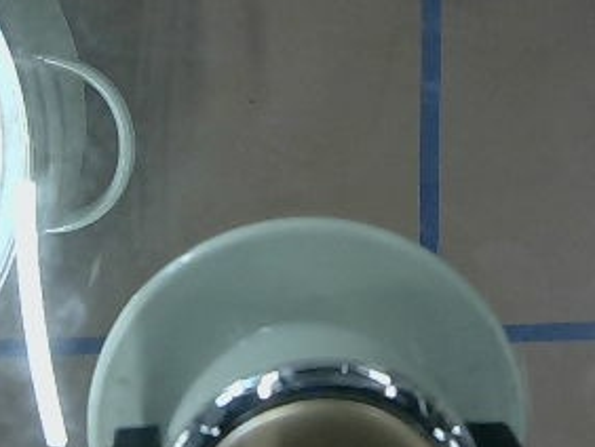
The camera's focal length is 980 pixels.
- Find the distance between the spot at x=190, y=346 and the camera.
- 15.9 cm.
- Find the distance between the spot at x=505, y=171 and the camera.
- 51.4 cm.
- Find the distance between the spot at x=338, y=207 and the camera.
- 51.3 cm.
- Find the distance between the spot at x=148, y=395 and the camera.
- 16.0 cm.
- Find the distance between the spot at x=395, y=228 and the camera.
- 51.9 cm.
- Find the distance between the spot at x=541, y=110 and the camera.
- 50.4 cm.
- camera to the spot at x=435, y=218 distance pls
- 51.8 cm.
- Distance between the spot at x=338, y=207 and the spot at x=395, y=228 please
- 3.2 cm.
